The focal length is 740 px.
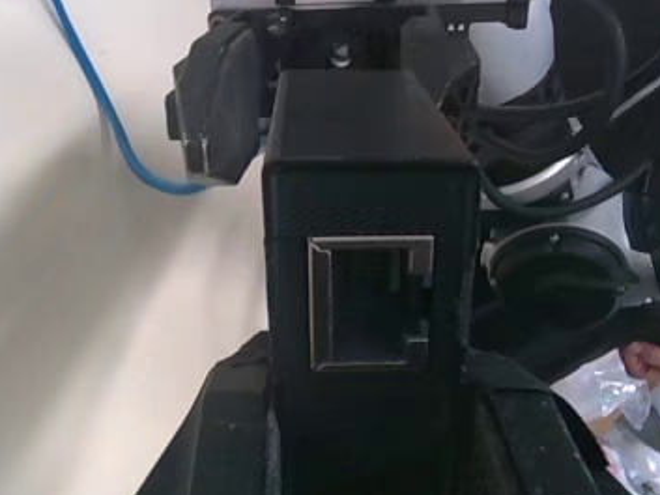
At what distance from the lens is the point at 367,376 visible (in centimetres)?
7.8

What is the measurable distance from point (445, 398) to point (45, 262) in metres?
0.229

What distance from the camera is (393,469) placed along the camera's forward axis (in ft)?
0.266

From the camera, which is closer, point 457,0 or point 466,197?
point 466,197

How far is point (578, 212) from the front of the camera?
32.9 cm

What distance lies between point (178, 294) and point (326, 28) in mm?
159

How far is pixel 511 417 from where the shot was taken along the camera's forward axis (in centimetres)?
7.5

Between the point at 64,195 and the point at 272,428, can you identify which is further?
the point at 64,195

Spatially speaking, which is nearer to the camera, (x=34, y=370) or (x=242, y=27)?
(x=242, y=27)

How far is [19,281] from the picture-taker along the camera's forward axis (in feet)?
0.843

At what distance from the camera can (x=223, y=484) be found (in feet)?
0.215

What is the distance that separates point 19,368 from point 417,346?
0.191 m

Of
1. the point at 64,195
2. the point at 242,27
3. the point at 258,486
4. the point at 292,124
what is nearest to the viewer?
the point at 258,486

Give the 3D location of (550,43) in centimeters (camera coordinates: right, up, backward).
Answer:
(9.3, 8.6, -32.4)

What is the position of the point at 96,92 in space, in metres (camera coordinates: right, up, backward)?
(-0.122, 0.081, -0.385)

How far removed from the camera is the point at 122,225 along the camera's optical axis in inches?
12.86

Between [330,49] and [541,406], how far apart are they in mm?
148

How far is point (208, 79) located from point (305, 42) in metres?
0.052

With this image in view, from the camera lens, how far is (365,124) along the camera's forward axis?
0.289 ft

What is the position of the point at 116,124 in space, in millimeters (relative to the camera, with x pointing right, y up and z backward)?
(-109, 63, -377)

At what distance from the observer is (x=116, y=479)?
23.0cm

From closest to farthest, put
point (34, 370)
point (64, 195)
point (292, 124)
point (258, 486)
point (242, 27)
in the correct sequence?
point (258, 486), point (292, 124), point (242, 27), point (34, 370), point (64, 195)
